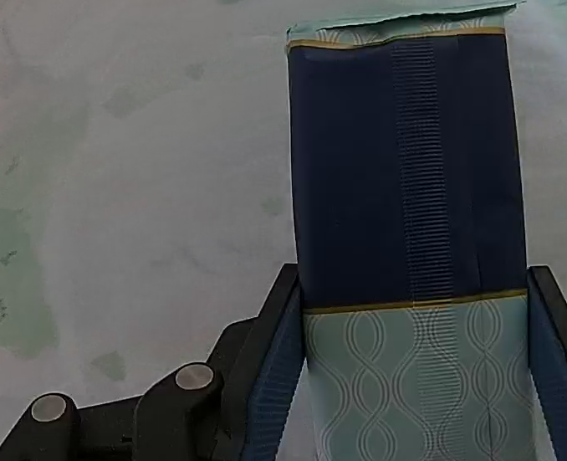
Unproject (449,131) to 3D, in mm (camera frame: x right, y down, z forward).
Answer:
(35, -21, 103)

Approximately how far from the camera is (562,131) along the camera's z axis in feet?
0.565

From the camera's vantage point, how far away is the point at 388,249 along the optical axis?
0.107 metres

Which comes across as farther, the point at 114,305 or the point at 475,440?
the point at 114,305

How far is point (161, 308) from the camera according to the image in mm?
187

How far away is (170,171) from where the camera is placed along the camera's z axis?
18.7 cm

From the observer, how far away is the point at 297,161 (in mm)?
112

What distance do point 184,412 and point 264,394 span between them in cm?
1.5

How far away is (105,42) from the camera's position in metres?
0.190

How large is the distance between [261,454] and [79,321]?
134mm

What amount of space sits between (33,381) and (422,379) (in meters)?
0.165

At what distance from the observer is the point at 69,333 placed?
19.1 centimetres

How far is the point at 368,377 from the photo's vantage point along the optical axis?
4.28 inches

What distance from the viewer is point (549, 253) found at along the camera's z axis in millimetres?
173

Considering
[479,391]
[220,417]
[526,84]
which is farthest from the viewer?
[526,84]

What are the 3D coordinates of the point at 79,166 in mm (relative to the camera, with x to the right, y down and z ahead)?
(-81, -22, 191)

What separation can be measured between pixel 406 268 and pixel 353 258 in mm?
11

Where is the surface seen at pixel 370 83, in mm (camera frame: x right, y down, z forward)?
(18, -32, 107)

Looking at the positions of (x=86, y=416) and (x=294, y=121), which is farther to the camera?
(x=294, y=121)

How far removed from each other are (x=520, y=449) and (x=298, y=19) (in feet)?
0.525

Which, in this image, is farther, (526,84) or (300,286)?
(526,84)

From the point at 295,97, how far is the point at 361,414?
0.237 ft

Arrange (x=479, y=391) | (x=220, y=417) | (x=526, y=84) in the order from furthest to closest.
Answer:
(x=526, y=84), (x=479, y=391), (x=220, y=417)
